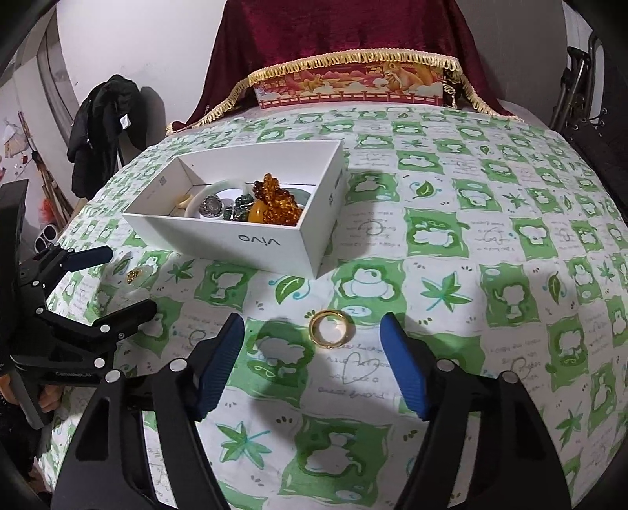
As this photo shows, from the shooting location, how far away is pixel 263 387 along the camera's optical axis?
0.11 meters

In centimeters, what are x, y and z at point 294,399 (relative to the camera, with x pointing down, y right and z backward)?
(7.0, -0.9, -10.2)

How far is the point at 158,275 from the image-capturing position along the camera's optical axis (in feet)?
0.56

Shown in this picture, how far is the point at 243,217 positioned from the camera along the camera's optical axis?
0.564 feet

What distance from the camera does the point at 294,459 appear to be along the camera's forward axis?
8.2 cm

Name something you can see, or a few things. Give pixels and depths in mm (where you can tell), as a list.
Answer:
- dark red fringed cloth (353, 35)
- decorated red box (353, 88): 379 mm
- patterned cloth (510, 235): 135 mm
- black garment (102, 130)
- gold ring (332, 327)

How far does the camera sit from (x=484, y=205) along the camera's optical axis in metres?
0.16

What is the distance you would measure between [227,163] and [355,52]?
0.33 meters

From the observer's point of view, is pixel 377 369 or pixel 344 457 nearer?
pixel 344 457

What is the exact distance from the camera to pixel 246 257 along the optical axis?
152 mm

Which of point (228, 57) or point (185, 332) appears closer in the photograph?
point (185, 332)

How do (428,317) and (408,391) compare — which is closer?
(408,391)

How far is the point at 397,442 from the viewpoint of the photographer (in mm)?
79

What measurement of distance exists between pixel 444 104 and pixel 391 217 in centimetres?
36.9

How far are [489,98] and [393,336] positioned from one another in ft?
1.57

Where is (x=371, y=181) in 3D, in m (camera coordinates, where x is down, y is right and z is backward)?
(-0.064, 0.051, -0.195)

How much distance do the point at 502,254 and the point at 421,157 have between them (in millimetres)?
129

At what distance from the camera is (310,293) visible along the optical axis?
0.14m
